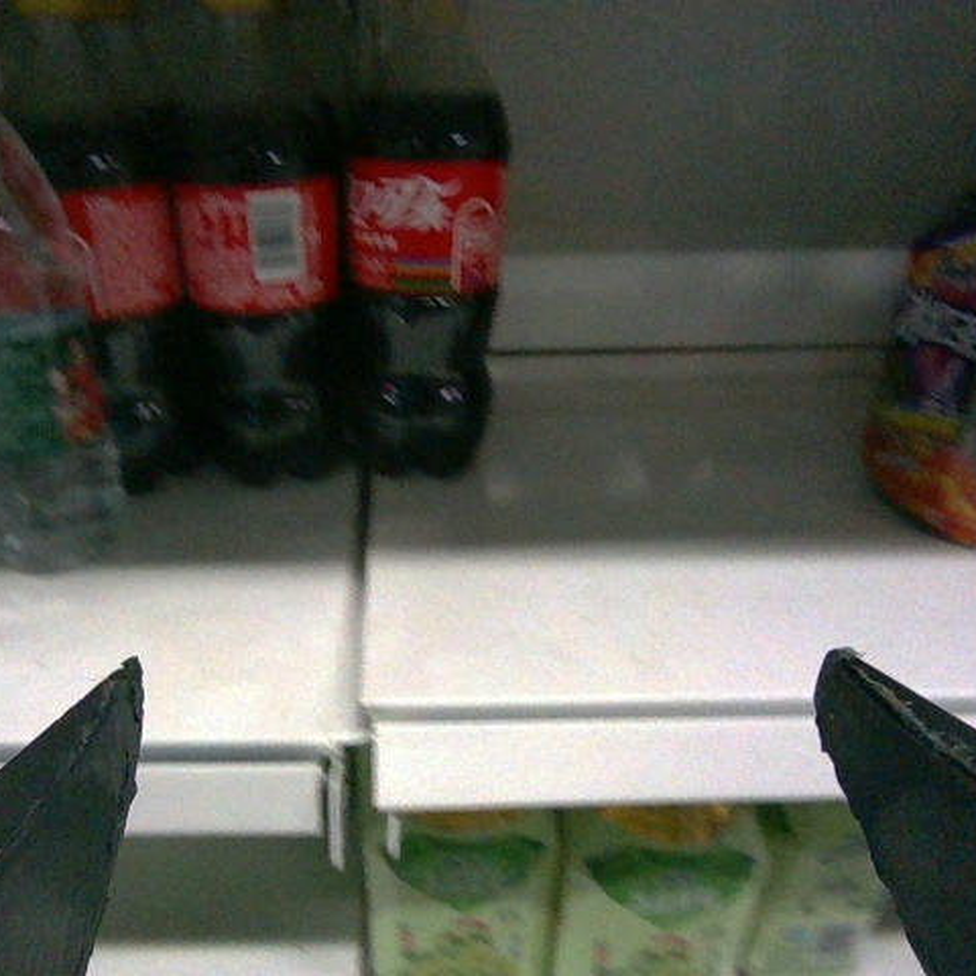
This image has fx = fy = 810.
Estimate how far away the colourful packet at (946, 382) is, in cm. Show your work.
Physical span ~ 14.6 cm
Opposite edges: (946, 220), (946, 537)
Span in pixels = 537 - 220 = 317 px
Depth = focal length * physical span / span in pixels = 810 * 14.6 / 317 = 37.3 cm
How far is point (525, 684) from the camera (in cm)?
29.8
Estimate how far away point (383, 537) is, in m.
0.392
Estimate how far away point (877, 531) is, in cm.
39.1
